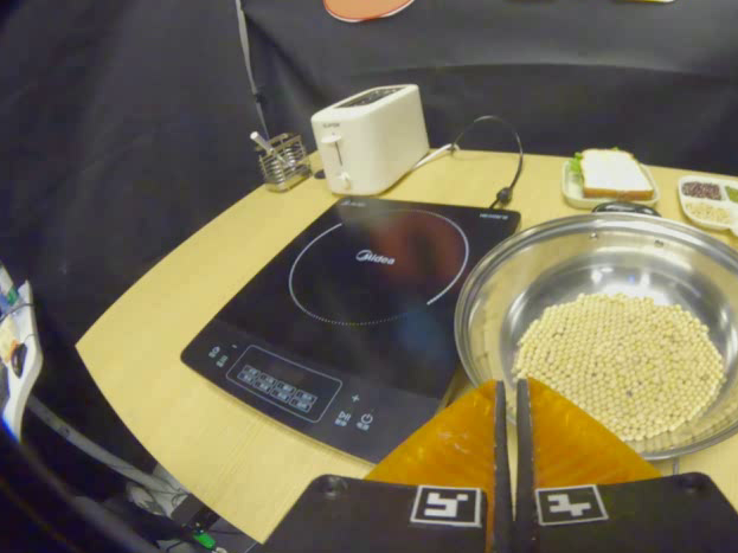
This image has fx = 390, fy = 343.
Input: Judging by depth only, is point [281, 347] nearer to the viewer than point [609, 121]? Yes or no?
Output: Yes.
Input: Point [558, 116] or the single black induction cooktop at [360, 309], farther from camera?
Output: Point [558, 116].
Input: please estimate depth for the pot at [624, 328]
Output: About 28.1 centimetres.
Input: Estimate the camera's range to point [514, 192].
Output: About 55.5 centimetres.
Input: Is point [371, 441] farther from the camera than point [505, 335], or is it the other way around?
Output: Point [505, 335].
